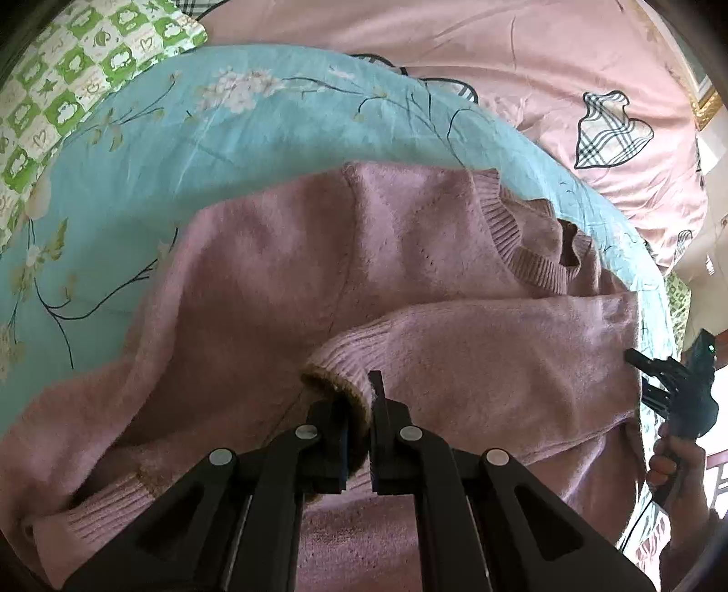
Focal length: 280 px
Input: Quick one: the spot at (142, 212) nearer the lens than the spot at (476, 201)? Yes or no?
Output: yes
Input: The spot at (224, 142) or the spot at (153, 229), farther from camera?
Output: the spot at (224, 142)
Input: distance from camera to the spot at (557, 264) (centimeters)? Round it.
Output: about 21 cm
